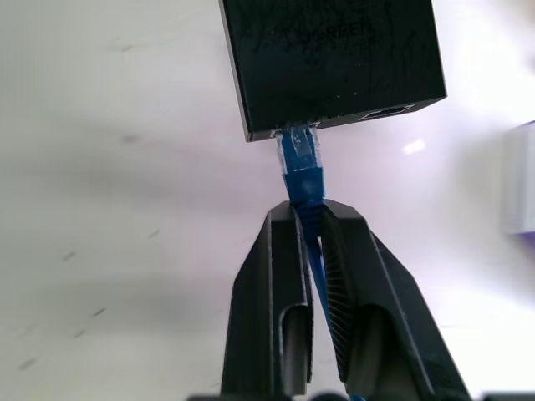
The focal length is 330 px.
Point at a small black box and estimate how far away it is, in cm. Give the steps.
Location: (331, 63)
Opposite edges: (234, 71), (435, 33)
Span in pixels = sqrt((435 - 234)^2 + (71 - 33)^2) = 205 px
Physical span ≈ 5.4 cm
Distance from the camera = focal length * physical span / span in pixels = 330 * 5.4 / 205 = 8.7 cm
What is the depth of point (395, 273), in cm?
6.8
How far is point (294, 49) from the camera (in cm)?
8.3
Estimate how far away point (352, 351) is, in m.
0.066
